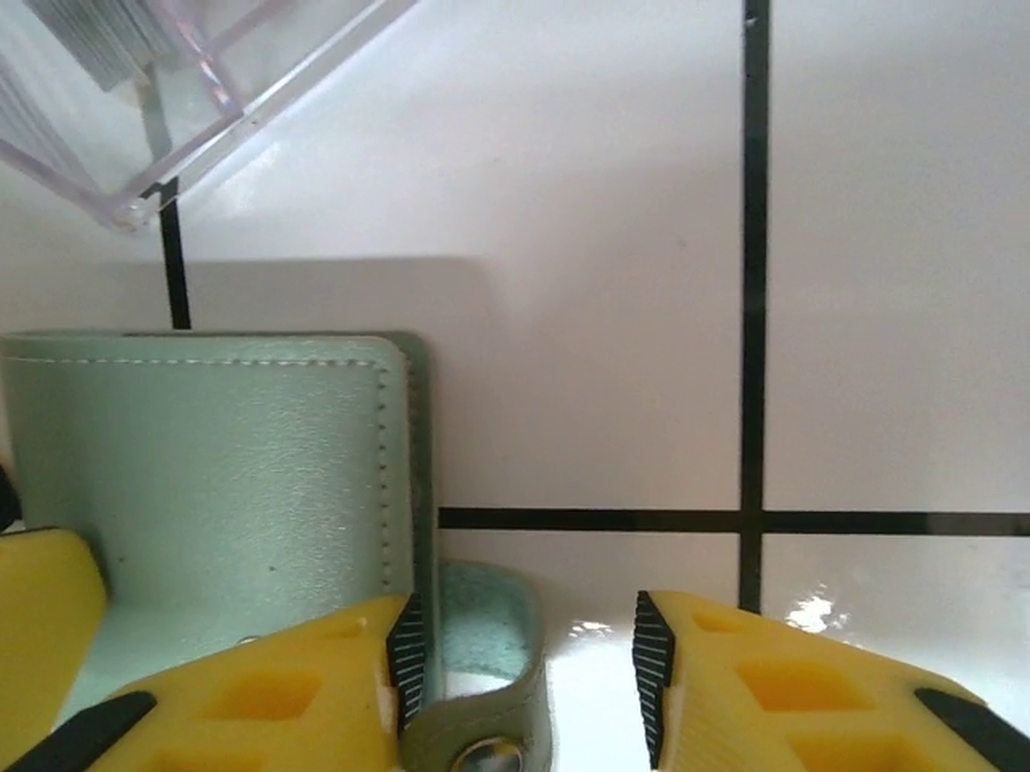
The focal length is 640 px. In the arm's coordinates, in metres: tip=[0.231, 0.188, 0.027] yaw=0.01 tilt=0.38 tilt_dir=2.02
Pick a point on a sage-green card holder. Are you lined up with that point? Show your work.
Sage-green card holder: pixel (242, 478)
Going straight down, the gripper lands at: (546, 574)
Gap right in the picture ≈ -0.050 m
Gap up in the picture ≈ 0.019 m
Picture right, in the arm's axes = (cos(yaw), sin(yaw)) = (cos(0.01), sin(0.01)) = (1.000, 0.010)
Picture up, in the arm's axes = (-sin(yaw), cos(yaw)) = (-0.010, 1.000)
Move = gap right × picture right + gap up × picture up = -0.050 × (1.000, 0.010) + 0.019 × (-0.010, 1.000) = (-0.050, 0.018) m
New position = tip + move = (0.231, 0.188) + (-0.050, 0.018) = (0.181, 0.206) m
Length of the move = √((-0.050)² + 0.018²) = 0.053 m
Lined up (within 0.02 m)? 0.053 ≥ 0.02, so no
